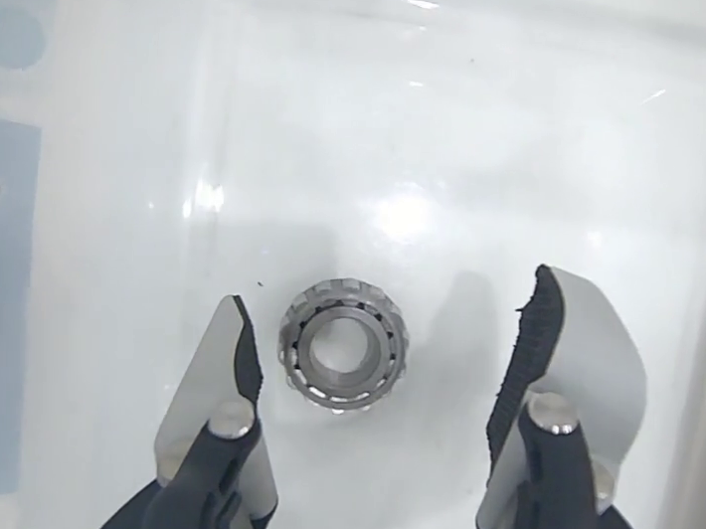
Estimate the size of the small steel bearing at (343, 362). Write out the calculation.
True size: about 3.7 cm
Edges: (343, 278), (343, 410)
Size in the image = 410 - 278 = 132 px
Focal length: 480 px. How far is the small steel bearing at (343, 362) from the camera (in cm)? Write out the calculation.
Depth = focal length * true size / size in the image = 480 * 3.7 / 132 = 13.5 cm
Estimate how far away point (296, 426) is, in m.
0.147
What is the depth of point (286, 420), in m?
0.147
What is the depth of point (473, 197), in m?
0.142
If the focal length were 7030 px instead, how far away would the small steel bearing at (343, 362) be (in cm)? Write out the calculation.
Depth = focal length * true size / size in the image = 7030 * 3.7 / 132 = 197.1 cm
